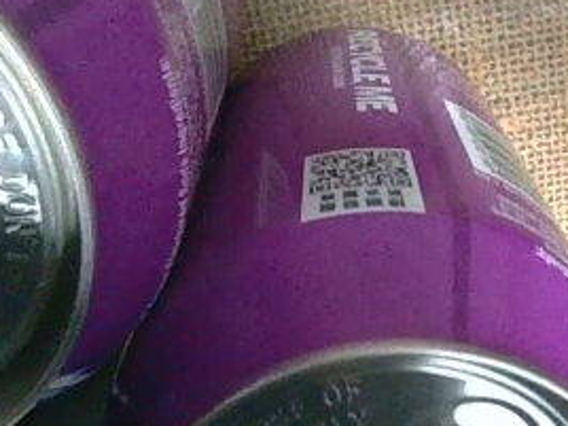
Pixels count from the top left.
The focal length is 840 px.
Of the purple beverage can near (x=393, y=376) and the spot at (x=391, y=111), the one in front from the camera's view is the purple beverage can near (x=393, y=376).
Between the spot at (x=333, y=24) and the spot at (x=369, y=261), the greater distance from the camera belongs to the spot at (x=333, y=24).
Looking through the camera, the spot at (x=130, y=179) is about 84 mm away.
The distance from the camera to the spot at (x=524, y=58) is 174 mm.
Between the spot at (x=51, y=329) and the spot at (x=405, y=121), the lens is nearest to the spot at (x=51, y=329).
